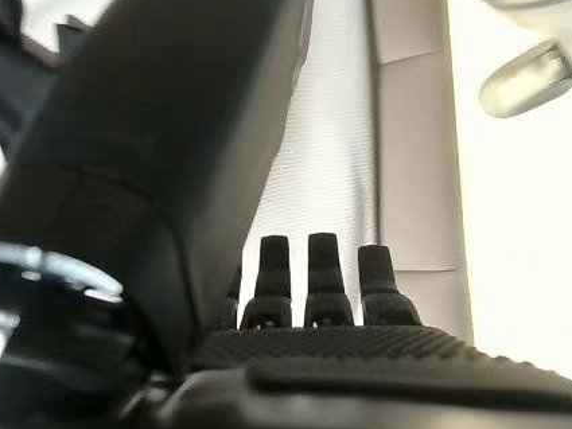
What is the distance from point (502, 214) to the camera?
0.558 m

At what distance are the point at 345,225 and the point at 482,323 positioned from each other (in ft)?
1.010

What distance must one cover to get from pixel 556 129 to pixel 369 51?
25.7 cm

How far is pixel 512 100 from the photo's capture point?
1.726 ft

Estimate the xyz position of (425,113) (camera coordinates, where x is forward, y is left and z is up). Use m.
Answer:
(0.486, -0.163, 0.118)

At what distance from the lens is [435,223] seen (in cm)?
53.4

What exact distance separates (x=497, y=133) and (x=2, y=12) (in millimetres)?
558

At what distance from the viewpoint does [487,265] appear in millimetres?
580

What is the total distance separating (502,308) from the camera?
0.581m

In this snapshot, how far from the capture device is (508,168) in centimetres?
54.4

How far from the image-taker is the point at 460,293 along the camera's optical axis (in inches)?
22.48

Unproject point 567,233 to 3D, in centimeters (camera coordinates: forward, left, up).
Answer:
(52.5, -35.2, -2.4)

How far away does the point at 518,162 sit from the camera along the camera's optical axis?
53.7 centimetres

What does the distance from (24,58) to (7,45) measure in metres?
0.017

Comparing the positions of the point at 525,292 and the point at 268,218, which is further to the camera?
the point at 525,292

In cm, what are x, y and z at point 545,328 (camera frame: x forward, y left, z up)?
(55.8, -34.8, -15.4)

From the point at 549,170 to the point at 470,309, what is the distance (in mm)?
212

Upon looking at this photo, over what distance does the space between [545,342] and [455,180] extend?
0.260 meters

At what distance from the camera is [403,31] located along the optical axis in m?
0.452
